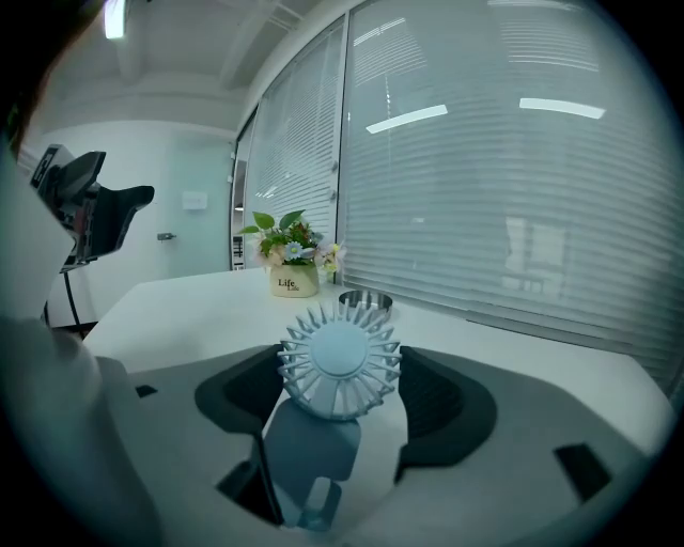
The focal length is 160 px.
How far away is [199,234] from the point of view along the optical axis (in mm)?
1527

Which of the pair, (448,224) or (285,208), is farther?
(285,208)

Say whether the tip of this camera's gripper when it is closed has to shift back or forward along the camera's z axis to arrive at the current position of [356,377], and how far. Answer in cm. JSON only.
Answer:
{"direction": "back", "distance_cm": 3.8}

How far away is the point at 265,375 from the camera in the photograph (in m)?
0.066

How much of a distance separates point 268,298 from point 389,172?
0.429m

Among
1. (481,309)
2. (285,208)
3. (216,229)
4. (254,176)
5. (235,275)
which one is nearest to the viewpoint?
(481,309)

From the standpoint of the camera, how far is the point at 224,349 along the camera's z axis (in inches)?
6.47

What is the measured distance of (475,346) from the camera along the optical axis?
0.622 ft

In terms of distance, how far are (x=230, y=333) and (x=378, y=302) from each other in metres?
0.268

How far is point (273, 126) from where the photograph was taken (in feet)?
2.583

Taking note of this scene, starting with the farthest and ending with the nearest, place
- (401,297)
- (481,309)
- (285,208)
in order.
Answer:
(285,208) > (401,297) > (481,309)

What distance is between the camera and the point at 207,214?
5.099 feet

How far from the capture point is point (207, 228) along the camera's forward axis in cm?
158.6

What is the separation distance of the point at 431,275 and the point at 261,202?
1031 mm

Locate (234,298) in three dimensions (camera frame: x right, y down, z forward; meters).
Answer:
(-0.254, 0.066, 0.333)

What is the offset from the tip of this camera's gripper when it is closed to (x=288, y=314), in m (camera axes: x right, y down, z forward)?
(-0.095, 0.028, 0.176)

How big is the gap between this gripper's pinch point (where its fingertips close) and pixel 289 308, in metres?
0.229

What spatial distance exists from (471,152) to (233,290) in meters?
0.654

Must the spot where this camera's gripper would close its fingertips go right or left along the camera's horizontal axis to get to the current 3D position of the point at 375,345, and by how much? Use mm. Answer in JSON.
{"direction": "right", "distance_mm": 24}

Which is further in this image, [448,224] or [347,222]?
[347,222]

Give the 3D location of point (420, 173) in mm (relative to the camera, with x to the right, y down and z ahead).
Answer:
(177, -222, 316)

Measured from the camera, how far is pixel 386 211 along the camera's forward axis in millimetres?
390

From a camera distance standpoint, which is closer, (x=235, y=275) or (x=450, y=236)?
(x=450, y=236)

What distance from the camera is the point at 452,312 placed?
306 millimetres

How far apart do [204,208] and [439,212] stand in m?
2.308

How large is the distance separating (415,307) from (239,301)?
0.406 m

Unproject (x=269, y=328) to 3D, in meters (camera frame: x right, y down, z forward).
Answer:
(-0.114, 0.090, 0.229)
